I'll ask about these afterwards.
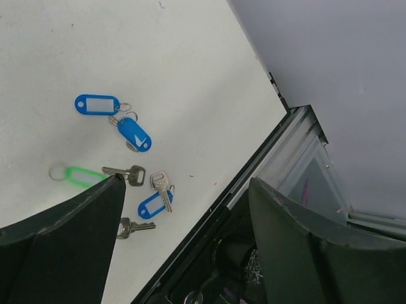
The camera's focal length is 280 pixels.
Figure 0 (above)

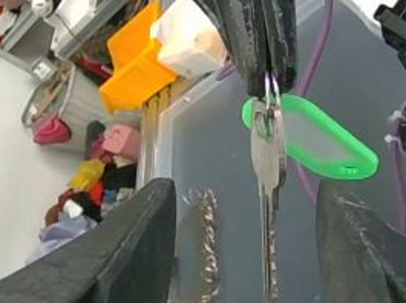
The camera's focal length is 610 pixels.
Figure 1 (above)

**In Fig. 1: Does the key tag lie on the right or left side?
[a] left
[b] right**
b

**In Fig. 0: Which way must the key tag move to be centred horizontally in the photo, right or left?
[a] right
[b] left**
a

